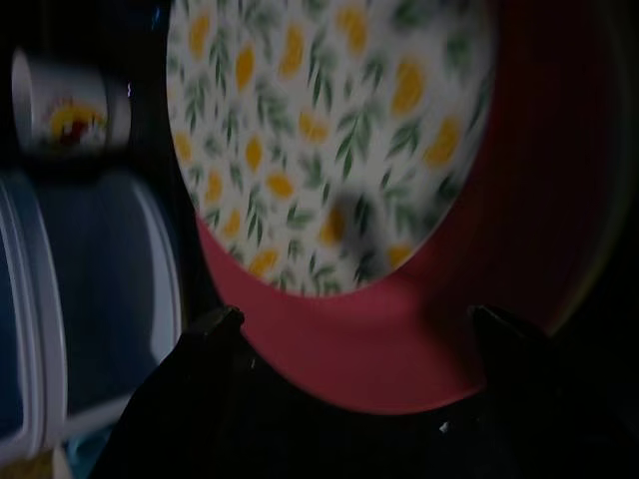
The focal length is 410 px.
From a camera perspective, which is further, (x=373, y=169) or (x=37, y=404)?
(x=37, y=404)

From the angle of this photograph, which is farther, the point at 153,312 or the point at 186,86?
the point at 153,312

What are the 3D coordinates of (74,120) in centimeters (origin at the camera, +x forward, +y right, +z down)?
(35.3, -22.5, -10.6)

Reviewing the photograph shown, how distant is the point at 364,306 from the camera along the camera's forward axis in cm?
18.7

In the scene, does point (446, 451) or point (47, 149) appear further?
point (47, 149)

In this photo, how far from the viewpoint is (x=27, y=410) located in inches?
11.35

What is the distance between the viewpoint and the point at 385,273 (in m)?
0.157

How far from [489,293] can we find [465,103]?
0.066 meters

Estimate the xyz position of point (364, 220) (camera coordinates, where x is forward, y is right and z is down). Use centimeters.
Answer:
(16.0, 1.5, -0.8)

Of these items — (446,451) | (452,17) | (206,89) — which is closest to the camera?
(452,17)

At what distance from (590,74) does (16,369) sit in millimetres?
374

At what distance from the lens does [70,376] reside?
1.008ft

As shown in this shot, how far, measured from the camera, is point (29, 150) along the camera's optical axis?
0.363 m

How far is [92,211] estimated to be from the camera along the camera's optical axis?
0.345 m

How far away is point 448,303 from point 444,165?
0.054 metres

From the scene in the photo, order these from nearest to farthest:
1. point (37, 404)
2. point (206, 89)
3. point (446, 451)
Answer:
1. point (446, 451)
2. point (206, 89)
3. point (37, 404)

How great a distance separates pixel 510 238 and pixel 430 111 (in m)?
0.050

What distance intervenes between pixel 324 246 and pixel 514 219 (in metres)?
0.077

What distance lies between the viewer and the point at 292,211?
0.622 feet

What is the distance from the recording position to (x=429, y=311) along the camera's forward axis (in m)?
0.161

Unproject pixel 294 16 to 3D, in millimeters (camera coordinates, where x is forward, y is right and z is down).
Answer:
(173, -14, -96)

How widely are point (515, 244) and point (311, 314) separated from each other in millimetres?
111

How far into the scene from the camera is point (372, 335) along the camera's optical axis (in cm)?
18.3
